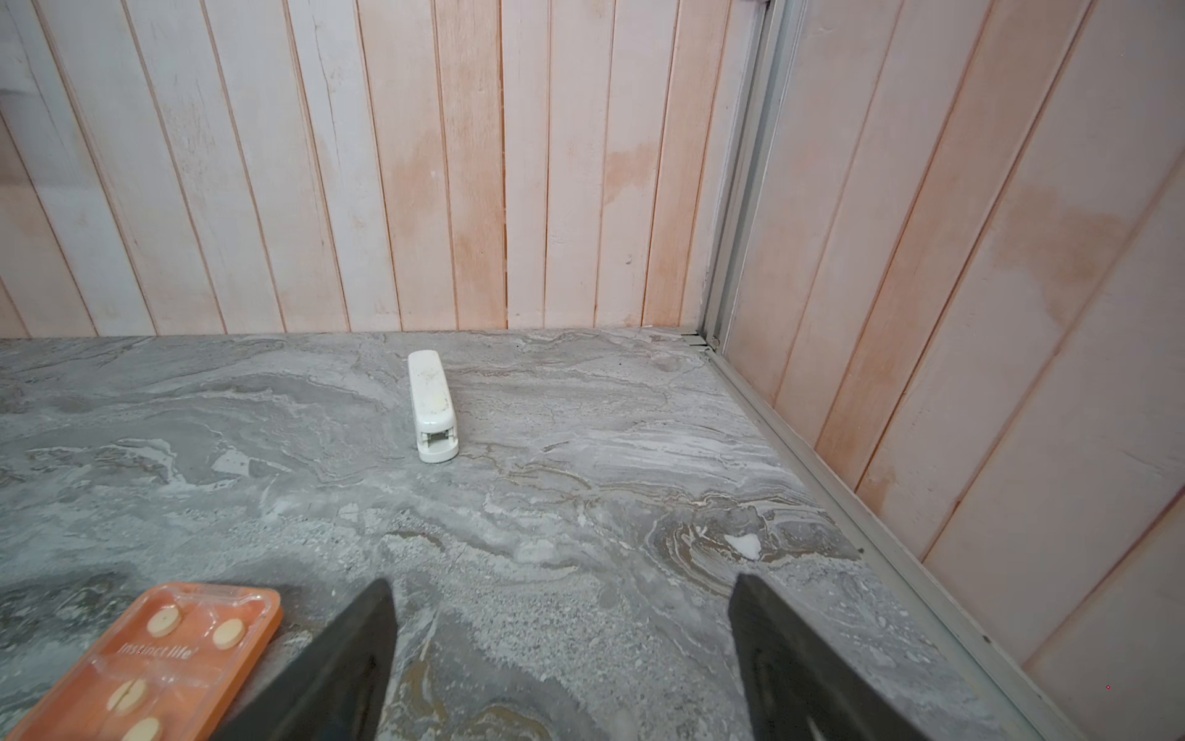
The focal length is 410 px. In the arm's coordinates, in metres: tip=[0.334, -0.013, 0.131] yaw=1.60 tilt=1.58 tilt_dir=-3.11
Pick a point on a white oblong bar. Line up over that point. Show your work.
White oblong bar: pixel (434, 405)
Where the gripper would land: below the image
Gap right in the image ≈ -0.104 m
Gap up in the image ≈ 0.208 m
Image right, in the arm's axes = (cos(yaw), sin(yaw)) = (cos(1.60), sin(1.60)) = (-0.029, 1.000)
Image up, in the arm's axes = (-sin(yaw), cos(yaw)) = (-1.000, -0.029)
Move = gap right · image right + gap up · image up = -0.104 · (-0.029, 1.000) + 0.208 · (-1.000, -0.029) = (-0.205, -0.110) m
New position = tip + move = (0.334, -0.013) + (-0.205, -0.110) = (0.129, -0.123) m
Distance to move = √((-0.205)² + (-0.110)²) = 0.233 m
Lined up already (within 0.02 m)? 0.233 ≥ 0.02, so no
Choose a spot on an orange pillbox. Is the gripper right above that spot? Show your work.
Orange pillbox: pixel (161, 654)
Where the gripper would land: below the image
Gap right in the image ≈ -0.179 m
Gap up in the image ≈ 0.046 m
Image right, in the arm's axes = (cos(yaw), sin(yaw)) = (cos(1.60), sin(1.60)) = (-0.029, 1.000)
Image up, in the arm's axes = (-sin(yaw), cos(yaw)) = (-1.000, -0.029)
Move = gap right · image right + gap up · image up = -0.179 · (-0.029, 1.000) + 0.046 · (-1.000, -0.029) = (-0.041, -0.180) m
New position = tip + move = (0.334, -0.013) + (-0.041, -0.180) = (0.293, -0.193) m
Distance to move = √((-0.041)² + (-0.180)²) = 0.185 m
Lined up (within 0.02 m)? 0.185 ≥ 0.02, so no
